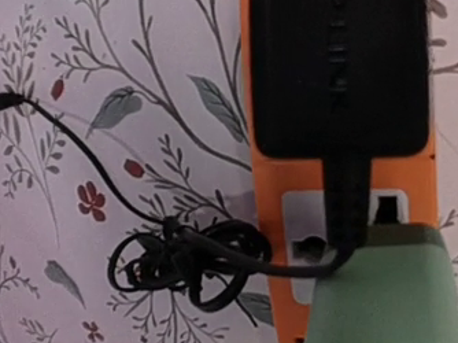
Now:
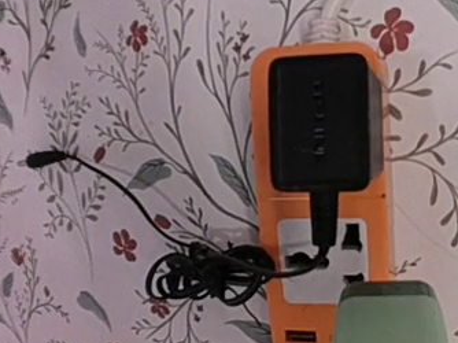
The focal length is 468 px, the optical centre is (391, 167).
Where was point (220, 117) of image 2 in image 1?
[201, 26]
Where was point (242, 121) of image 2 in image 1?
[229, 30]
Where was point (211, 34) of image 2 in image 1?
out of view
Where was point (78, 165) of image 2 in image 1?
[34, 109]
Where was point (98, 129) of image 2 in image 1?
[55, 58]
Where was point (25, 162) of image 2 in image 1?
out of view
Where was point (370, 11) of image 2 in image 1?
out of view
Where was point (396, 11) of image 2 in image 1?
out of view
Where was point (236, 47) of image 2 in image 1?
out of view
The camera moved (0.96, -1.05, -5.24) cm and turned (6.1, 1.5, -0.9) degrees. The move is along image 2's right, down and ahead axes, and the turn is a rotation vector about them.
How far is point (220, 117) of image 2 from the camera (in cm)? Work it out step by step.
In image 1: (201, 26)
Lens distortion: too large to triangulate
Depth ~ 19.9 cm
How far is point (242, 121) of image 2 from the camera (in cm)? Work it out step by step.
In image 1: (229, 30)
Lens distortion: too large to triangulate
Depth ~ 19.8 cm
